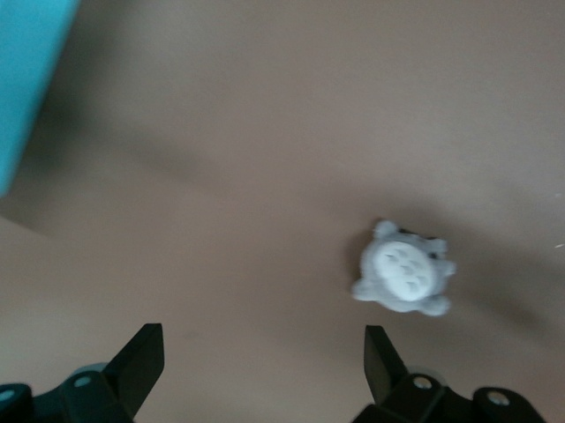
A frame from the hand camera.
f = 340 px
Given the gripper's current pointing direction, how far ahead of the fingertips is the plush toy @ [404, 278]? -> roughly 21.1 centimeters
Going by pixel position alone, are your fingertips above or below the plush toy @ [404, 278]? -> below
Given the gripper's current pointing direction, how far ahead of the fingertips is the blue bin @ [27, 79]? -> roughly 16.5 centimeters
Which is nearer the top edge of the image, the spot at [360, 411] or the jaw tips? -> the jaw tips
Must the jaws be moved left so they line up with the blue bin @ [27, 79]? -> yes
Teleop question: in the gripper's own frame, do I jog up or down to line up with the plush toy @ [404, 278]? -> down
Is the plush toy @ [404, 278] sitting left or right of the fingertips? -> right
